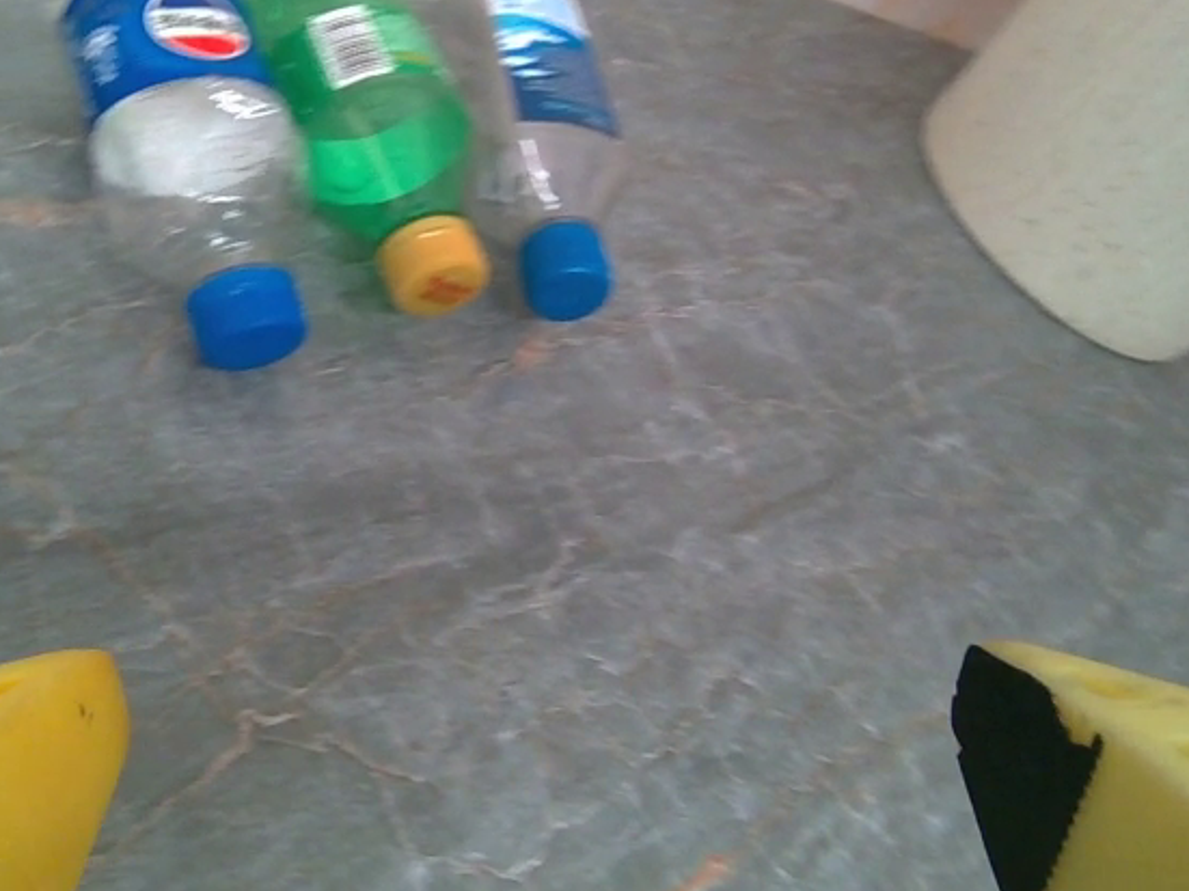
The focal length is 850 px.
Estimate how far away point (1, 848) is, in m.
0.076
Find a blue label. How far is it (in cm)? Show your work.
Location: (147, 24)
Edge pixels: (69, 53), (245, 16)
Size in the image = sqrt((245 - 69)**2 + (53 - 16)**2) = 180 px
Physical size ~ 5.0 cm
Depth = focal length * physical size / size in the image = 850 * 5.0 / 180 = 23.6 cm
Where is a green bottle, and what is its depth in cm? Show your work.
Location: (357, 67)
Edge pixels: (302, 128), (452, 80)
Size in the image = sqrt((452 - 302)**2 + (128 - 80)**2) = 157 px
Physical size ~ 5.0 cm
Depth = focal length * physical size / size in the image = 850 * 5.0 / 157 = 27.1 cm
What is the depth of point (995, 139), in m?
0.478
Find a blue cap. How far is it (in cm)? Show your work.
Location: (247, 320)
Edge pixels: (194, 333), (301, 300)
Size in the image = sqrt((301 - 194)**2 + (333 - 300)**2) = 112 px
Physical size ~ 2.9 cm
Depth = focal length * physical size / size in the image = 850 * 2.9 / 112 = 22.0 cm
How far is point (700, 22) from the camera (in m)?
0.501
